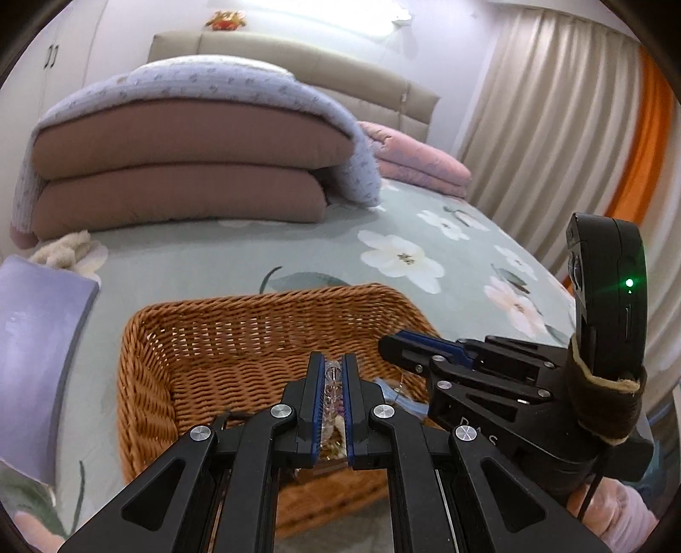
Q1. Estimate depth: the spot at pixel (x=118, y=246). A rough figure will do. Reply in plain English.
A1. The spot at pixel (x=118, y=246) appears at a camera distance of 0.31 meters.

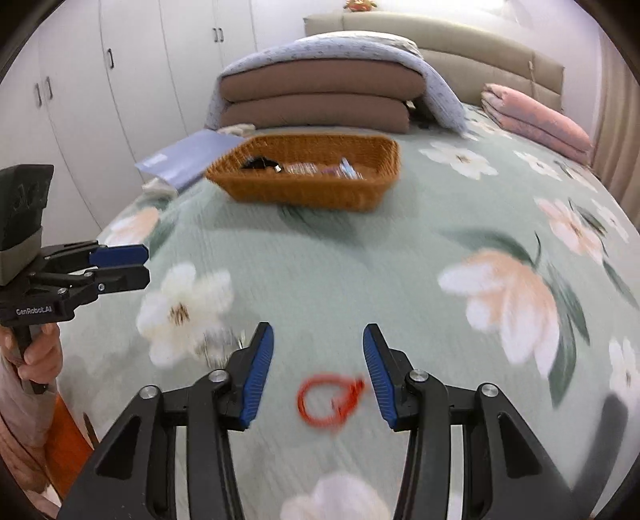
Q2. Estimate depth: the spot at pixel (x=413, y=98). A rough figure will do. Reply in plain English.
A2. The spot at pixel (x=413, y=98) appears at a camera distance of 0.55 meters.

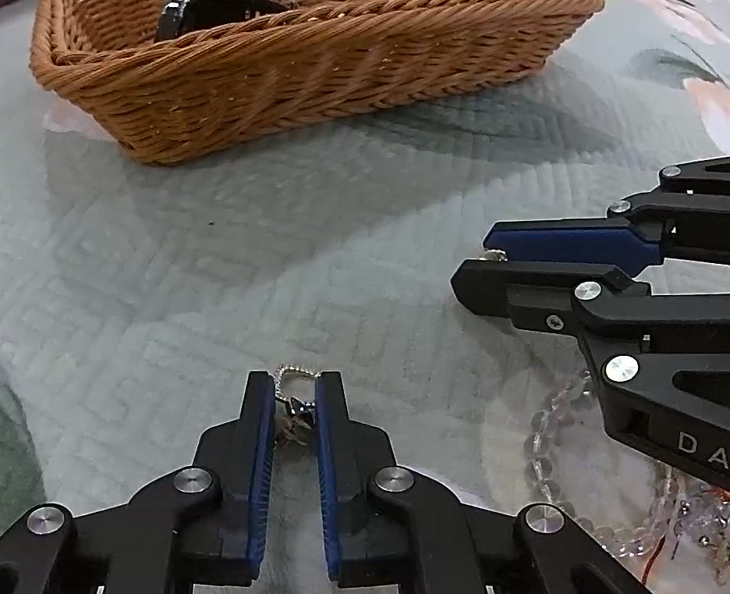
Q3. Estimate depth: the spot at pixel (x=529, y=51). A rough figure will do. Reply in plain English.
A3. The spot at pixel (x=529, y=51) appears at a camera distance of 0.22 meters.

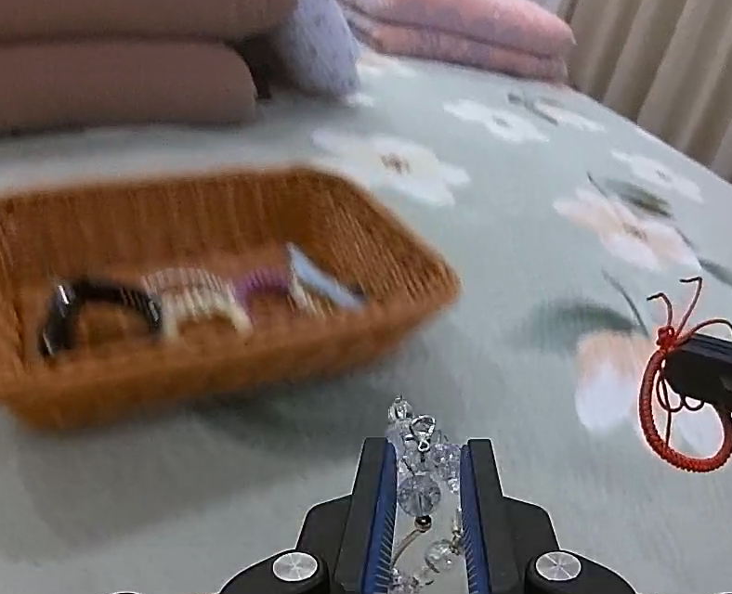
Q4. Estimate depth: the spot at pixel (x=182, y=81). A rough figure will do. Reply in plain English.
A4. The spot at pixel (x=182, y=81) appears at a camera distance of 0.60 meters.

